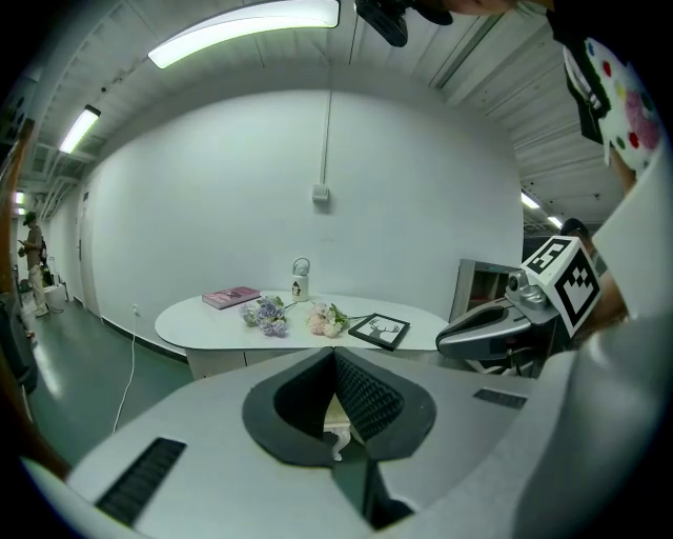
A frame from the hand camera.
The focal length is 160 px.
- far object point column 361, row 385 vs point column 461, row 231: point column 461, row 231
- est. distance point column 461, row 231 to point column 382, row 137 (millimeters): 830
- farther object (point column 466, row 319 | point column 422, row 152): point column 422, row 152
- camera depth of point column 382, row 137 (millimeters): 823
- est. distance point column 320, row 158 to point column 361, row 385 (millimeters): 1050
